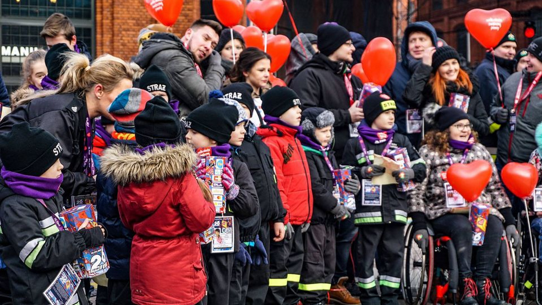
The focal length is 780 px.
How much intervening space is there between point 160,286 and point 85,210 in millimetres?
606

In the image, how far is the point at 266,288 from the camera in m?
6.06

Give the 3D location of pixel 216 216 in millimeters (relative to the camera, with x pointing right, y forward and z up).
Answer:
(-370, 5270, -437)

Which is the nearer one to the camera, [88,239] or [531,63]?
[88,239]

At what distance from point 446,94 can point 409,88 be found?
0.40 metres

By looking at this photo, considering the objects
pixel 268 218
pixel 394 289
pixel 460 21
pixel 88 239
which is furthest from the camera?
pixel 460 21

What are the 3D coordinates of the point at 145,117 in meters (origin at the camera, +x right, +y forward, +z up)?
(-0.72, 4.45, 0.20)

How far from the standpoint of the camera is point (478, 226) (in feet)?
24.0

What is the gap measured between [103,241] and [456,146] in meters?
4.11

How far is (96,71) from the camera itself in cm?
495

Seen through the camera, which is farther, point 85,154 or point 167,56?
point 167,56

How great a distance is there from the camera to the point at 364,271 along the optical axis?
7.05m

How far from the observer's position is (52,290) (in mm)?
4121

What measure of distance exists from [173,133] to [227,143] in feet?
3.20

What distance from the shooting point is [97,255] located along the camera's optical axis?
4391 millimetres

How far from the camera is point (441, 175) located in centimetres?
738

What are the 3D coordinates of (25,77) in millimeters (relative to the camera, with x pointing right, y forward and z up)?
(-2308, 7293, 703)

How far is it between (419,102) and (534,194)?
1.45 metres

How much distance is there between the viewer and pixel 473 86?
8.06 metres

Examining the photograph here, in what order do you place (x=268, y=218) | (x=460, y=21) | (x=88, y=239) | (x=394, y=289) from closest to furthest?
(x=88, y=239)
(x=268, y=218)
(x=394, y=289)
(x=460, y=21)

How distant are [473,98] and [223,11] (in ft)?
9.17

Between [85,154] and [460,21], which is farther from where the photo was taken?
[460,21]

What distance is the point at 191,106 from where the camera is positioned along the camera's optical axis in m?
6.58
